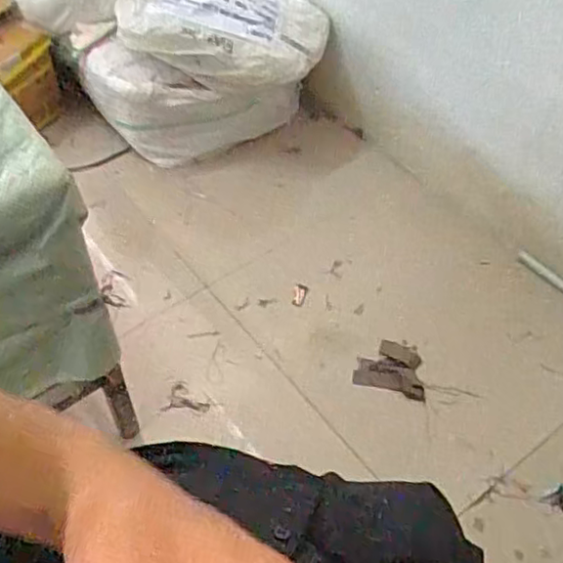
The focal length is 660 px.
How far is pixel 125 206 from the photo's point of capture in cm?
131.5

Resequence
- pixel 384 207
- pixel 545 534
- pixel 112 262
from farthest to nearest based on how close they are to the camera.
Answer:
pixel 384 207, pixel 112 262, pixel 545 534

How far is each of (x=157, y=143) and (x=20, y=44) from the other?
1.121 feet

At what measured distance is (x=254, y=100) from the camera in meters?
1.291

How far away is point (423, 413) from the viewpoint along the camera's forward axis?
1126mm

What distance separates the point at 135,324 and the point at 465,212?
0.701 metres

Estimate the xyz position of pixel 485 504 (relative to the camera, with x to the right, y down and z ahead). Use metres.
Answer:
(0.306, 0.336, 1.038)

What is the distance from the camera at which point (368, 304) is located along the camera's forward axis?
1.250 metres

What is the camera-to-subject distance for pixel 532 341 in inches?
48.38

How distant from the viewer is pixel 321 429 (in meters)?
1.113

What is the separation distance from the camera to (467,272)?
1.323 meters

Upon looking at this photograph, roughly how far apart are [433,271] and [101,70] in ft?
2.513

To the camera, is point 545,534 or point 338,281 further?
point 338,281

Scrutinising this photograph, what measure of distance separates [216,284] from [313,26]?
1.809 feet

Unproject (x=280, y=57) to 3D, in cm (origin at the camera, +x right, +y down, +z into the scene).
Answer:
(-0.3, -42.5, 123.2)

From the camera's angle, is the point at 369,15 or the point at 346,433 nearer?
the point at 346,433

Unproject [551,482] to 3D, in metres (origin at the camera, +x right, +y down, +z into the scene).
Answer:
(0.412, 0.306, 1.060)

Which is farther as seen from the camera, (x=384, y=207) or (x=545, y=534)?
(x=384, y=207)

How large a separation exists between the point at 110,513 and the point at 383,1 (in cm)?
123.3

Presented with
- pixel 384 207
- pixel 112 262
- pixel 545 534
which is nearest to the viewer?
pixel 545 534

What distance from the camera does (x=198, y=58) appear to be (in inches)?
47.38

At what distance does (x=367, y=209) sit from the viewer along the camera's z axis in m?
1.379

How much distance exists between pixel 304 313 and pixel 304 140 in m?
0.432
